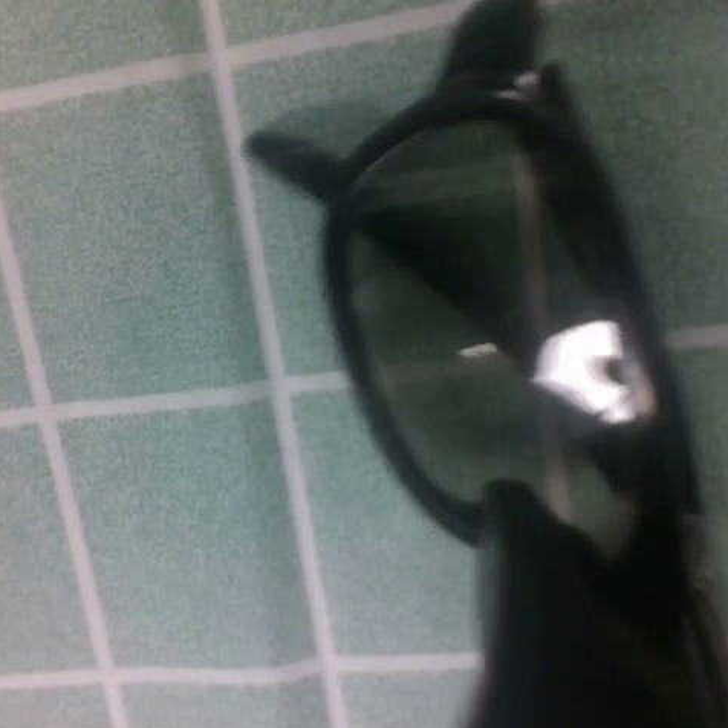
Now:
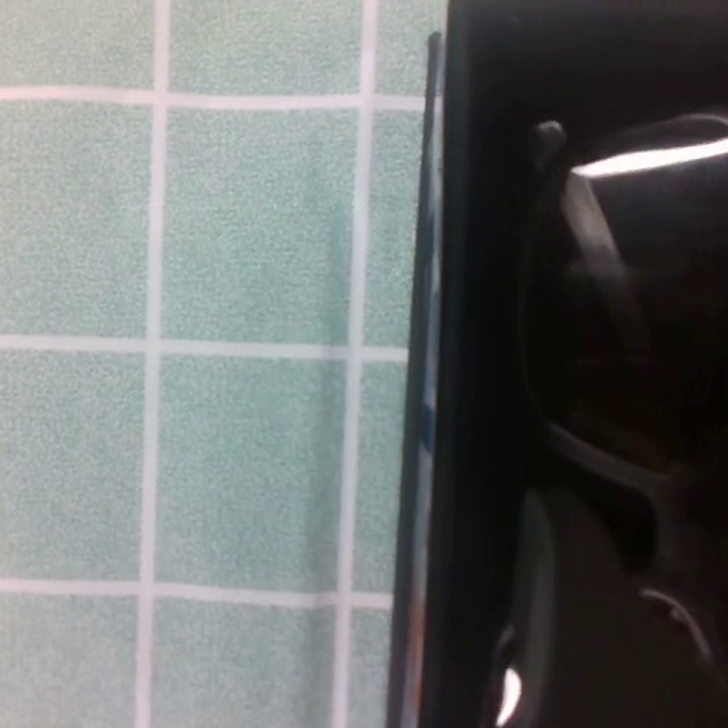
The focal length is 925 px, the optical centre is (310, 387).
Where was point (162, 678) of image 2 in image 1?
out of view
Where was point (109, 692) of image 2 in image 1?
out of view
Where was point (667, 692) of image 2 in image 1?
on the gripper
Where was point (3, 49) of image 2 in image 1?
out of view
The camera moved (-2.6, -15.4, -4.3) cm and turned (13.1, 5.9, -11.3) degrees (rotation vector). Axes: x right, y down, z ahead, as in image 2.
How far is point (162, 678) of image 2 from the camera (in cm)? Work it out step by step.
Same point in image 1: out of view, so can't triangulate
Estimated depth ≈ 19.3 cm
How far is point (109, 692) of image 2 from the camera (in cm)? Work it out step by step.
Same point in image 1: out of view, so can't triangulate
Estimated depth ≈ 19.4 cm
